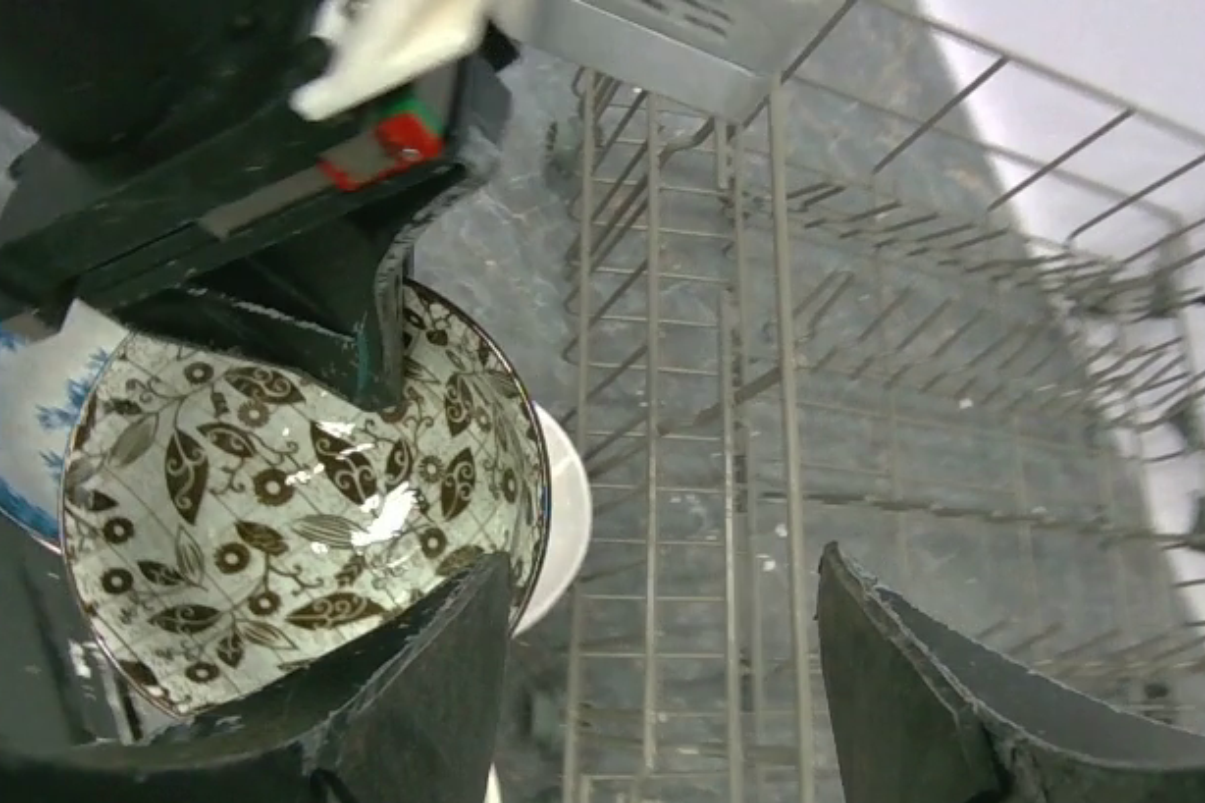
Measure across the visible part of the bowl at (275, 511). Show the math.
Physical size ≈ 11.6 cm
Edges: (62, 552), (537, 419)
Size in pixels = √((537 - 62)² + (552 - 419)²) = 493 px
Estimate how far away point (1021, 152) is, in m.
0.73
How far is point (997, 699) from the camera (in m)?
0.08
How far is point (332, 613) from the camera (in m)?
0.24
